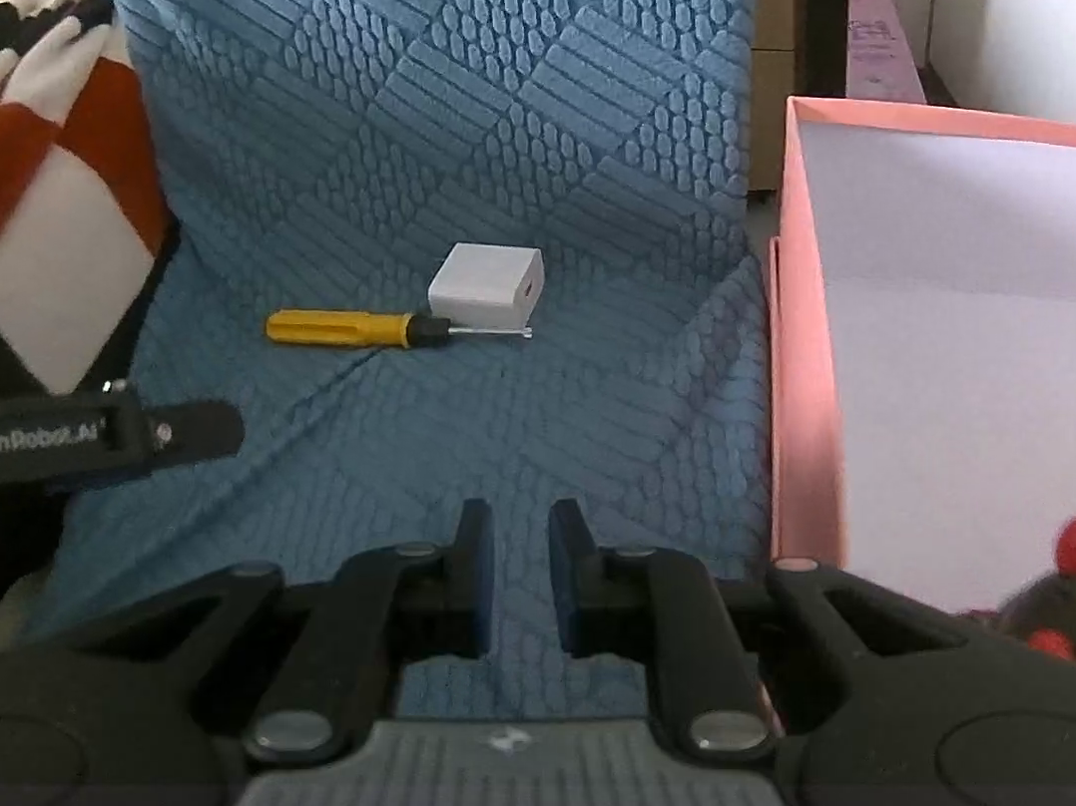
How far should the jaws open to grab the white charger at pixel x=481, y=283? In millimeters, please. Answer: 59 mm
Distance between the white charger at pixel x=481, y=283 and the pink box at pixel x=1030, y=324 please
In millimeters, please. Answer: 303 mm
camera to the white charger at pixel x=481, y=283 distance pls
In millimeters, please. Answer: 390 mm
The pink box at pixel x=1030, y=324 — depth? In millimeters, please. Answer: 332 mm
